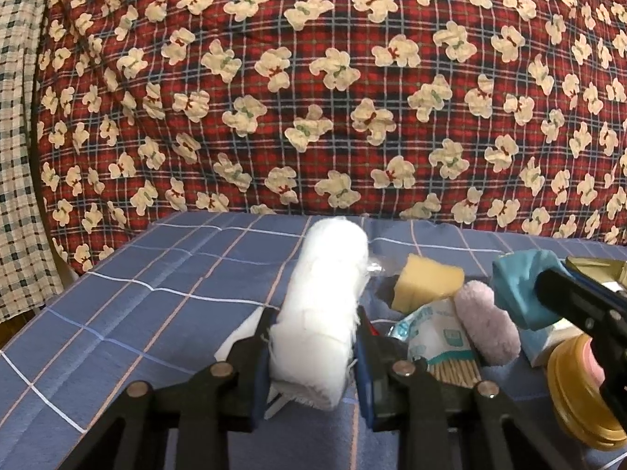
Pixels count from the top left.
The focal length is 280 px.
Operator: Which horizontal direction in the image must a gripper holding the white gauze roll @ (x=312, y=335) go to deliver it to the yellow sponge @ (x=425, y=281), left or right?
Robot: right
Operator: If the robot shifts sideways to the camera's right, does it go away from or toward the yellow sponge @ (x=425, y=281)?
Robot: toward
